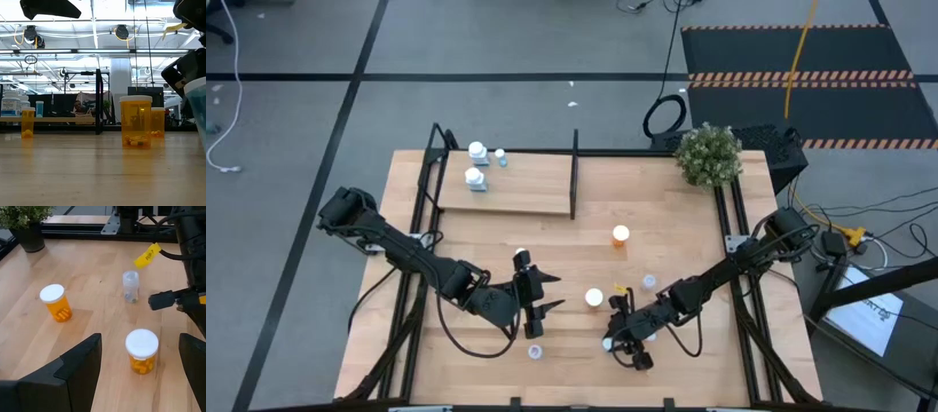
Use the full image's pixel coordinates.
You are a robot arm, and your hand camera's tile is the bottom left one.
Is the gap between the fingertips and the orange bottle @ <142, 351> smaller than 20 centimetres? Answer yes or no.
yes
